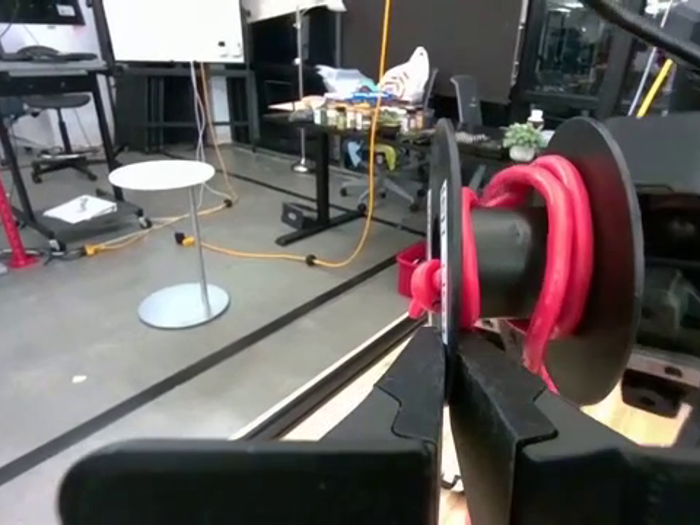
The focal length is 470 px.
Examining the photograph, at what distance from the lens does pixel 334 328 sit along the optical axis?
7.166ft

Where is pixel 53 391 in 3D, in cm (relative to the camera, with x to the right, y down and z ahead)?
(-107.6, 47.1, 179.5)

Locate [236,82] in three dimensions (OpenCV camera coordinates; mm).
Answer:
(-1167, -1878, 5038)

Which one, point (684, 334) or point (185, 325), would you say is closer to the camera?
point (684, 334)

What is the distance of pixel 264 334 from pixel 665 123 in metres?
2.08

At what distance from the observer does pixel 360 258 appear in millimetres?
2867

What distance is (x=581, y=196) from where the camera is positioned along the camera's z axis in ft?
0.38

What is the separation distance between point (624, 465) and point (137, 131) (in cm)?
497.1

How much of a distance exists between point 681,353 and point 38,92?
10.799 ft

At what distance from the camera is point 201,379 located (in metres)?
1.86

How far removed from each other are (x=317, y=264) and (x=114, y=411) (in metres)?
1.36

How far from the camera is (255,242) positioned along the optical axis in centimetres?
307.6

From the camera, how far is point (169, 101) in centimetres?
468.6

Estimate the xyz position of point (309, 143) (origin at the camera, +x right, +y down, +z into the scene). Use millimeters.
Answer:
(-389, -1181, 4755)

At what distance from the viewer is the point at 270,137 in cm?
511.0

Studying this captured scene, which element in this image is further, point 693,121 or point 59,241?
point 59,241

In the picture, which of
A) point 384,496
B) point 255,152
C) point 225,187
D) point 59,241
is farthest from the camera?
point 255,152

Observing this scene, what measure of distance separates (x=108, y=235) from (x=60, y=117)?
54.09 inches

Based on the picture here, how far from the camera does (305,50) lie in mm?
4243

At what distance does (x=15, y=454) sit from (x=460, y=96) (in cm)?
256.5

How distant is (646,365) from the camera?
6.75 inches

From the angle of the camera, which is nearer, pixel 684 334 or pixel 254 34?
pixel 684 334

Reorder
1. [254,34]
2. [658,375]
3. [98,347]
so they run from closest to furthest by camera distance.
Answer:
[658,375] < [98,347] < [254,34]
